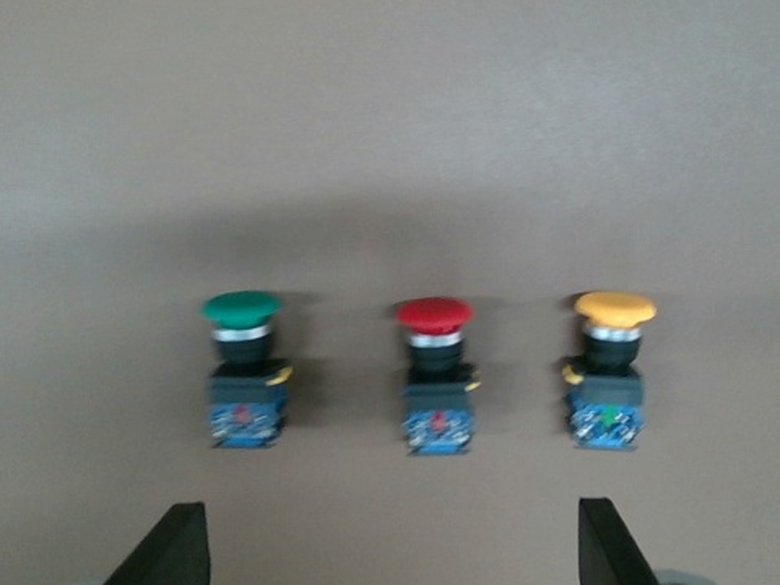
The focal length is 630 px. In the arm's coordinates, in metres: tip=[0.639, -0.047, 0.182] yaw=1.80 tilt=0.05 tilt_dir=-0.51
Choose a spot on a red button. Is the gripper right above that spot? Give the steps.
Red button: pixel (428, 316)
Where the gripper would land: (421, 350)
Offset right in the image ≈ 0.004 m
Offset up in the image ≈ 0.017 m
Image right, in the arm's axes = (cos(yaw), sin(yaw)) = (cos(1.80), sin(1.80)) = (-0.227, 0.974)
Image up, in the arm's axes = (-sin(yaw), cos(yaw)) = (-0.974, -0.227)
Move = offset right · image right + offset up · image up = 0.004 · (-0.227, 0.974) + 0.017 · (-0.974, -0.227) = (-0.017, 0.000) m
Goal = tip + move = (0.639, -0.047) + (-0.017, 0.000) = (0.622, -0.047) m
Distance to move = √((-0.017)² + 0.000²) = 0.017 m
Lined up (within 0.02 m)? 0.017 < 0.02, so yes
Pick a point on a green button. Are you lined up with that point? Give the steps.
Green button: pixel (241, 311)
Where the gripper would land: (421, 350)
Offset right in the image ≈ -0.091 m
Offset up in the image ≈ 0.020 m
Image right, in the arm's axes = (cos(yaw), sin(yaw)) = (cos(1.80), sin(1.80)) = (-0.227, 0.974)
Image up, in the arm's axes = (-sin(yaw), cos(yaw)) = (-0.974, -0.227)
Move = offset right · image right + offset up · image up = -0.091 · (-0.227, 0.974) + 0.020 · (-0.974, -0.227) = (0.001, -0.093) m
Goal = tip + move = (0.639, -0.047) + (0.001, -0.093) = (0.640, -0.140) m
Distance to move = √(0.001² + (-0.093)²) = 0.093 m
Lined up (within 0.02 m)? 0.093 ≥ 0.02, so no
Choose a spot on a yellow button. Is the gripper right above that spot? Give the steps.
Yellow button: pixel (610, 311)
Where the gripper would land: (421, 350)
Offset right in the image ≈ 0.096 m
Offset up in the image ≈ 0.020 m
Image right, in the arm's axes = (cos(yaw), sin(yaw)) = (cos(1.80), sin(1.80)) = (-0.227, 0.974)
Image up, in the arm's axes = (-sin(yaw), cos(yaw)) = (-0.974, -0.227)
Move = offset right · image right + offset up · image up = 0.096 · (-0.227, 0.974) + 0.020 · (-0.974, -0.227) = (-0.041, 0.089) m
Goal = tip + move = (0.639, -0.047) + (-0.041, 0.089) = (0.598, 0.042) m
Distance to move = √((-0.041)² + 0.089²) = 0.098 m
Lined up (within 0.02 m)? 0.098 ≥ 0.02, so no
